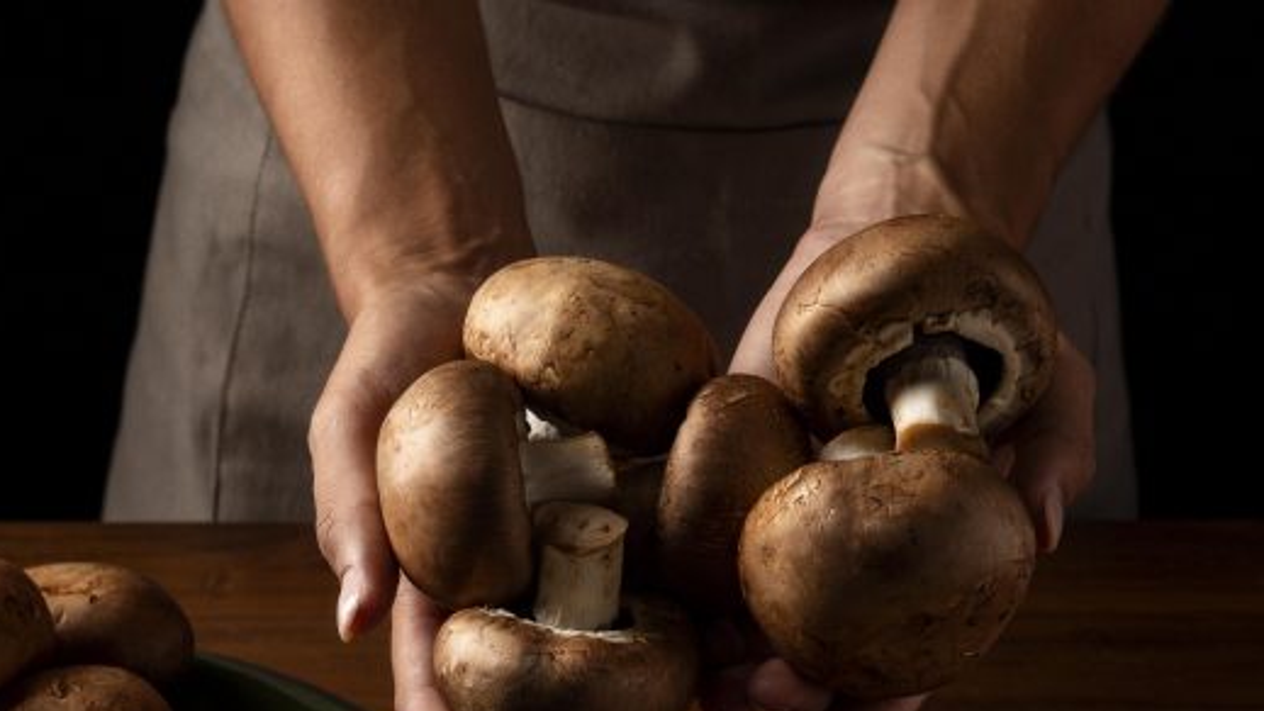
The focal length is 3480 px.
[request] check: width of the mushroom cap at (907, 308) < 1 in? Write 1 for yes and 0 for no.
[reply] 0
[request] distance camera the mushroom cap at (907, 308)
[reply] 82.9 cm
